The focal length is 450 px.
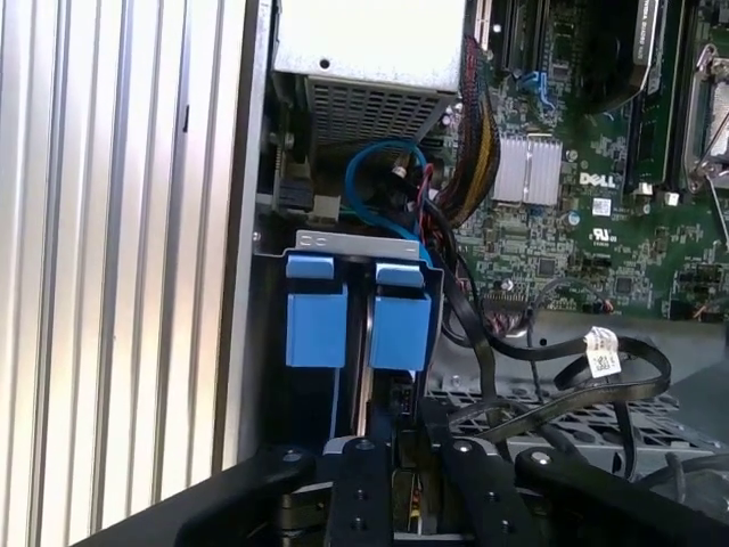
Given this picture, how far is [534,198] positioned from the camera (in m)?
0.29

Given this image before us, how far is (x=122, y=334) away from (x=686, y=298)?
0.40m

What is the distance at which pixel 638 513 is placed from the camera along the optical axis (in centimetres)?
8.1

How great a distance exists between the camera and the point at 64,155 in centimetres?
29.6

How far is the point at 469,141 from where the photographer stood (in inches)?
8.66

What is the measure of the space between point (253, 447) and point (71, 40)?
28.8 centimetres

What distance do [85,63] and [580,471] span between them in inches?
14.06

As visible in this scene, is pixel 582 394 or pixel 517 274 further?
pixel 517 274

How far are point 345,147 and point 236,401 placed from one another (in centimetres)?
14.1

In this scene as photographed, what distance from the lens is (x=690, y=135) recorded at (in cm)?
30.8

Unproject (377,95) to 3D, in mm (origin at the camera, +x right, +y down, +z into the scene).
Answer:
(4, -65, 158)

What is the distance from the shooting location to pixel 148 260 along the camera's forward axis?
0.31 meters

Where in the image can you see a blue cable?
(350, 190)

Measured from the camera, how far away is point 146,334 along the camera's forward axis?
0.31 meters

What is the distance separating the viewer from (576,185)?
0.30 metres

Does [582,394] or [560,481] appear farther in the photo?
[582,394]

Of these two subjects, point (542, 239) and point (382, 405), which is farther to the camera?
point (542, 239)

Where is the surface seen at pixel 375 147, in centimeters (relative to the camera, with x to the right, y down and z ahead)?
(0.5, -6.2, 21.4)
